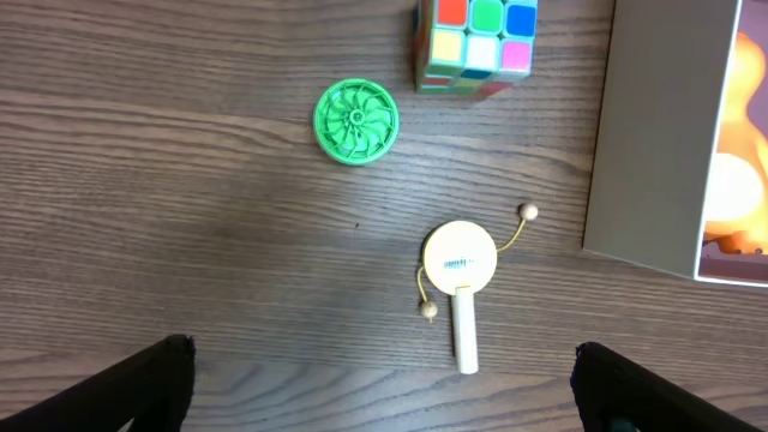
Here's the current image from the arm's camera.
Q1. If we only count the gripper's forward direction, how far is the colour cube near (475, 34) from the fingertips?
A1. 154 mm.

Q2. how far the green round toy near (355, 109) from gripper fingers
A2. 169 mm, roughly.

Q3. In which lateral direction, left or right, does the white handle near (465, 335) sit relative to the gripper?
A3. Right, as far as I can tell.

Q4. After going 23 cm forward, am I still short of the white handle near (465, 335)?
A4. No.

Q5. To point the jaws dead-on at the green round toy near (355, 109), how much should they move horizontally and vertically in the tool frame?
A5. You'd move 17 mm left and 27 mm up.

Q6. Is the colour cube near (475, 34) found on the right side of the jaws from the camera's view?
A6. Yes.

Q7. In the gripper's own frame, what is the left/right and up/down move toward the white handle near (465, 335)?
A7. It's 54 mm right and 114 mm down in the gripper's frame.

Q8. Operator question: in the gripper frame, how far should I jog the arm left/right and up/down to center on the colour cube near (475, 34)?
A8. To center the colour cube near (475, 34) on the tool axis, the gripper moves 47 mm right and 69 mm up.

